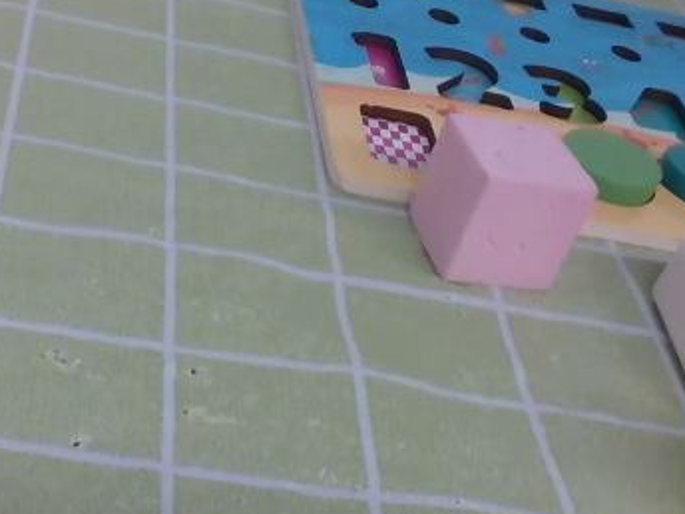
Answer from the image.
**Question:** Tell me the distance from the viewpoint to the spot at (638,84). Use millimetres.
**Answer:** 459 mm

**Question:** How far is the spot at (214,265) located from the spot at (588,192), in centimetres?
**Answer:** 9.8 cm

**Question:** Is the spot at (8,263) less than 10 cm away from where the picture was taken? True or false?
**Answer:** false

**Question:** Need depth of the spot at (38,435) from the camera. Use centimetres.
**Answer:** 23.7 cm

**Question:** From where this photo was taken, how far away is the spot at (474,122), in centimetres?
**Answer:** 33.5 cm

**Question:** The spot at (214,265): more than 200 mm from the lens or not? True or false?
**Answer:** true

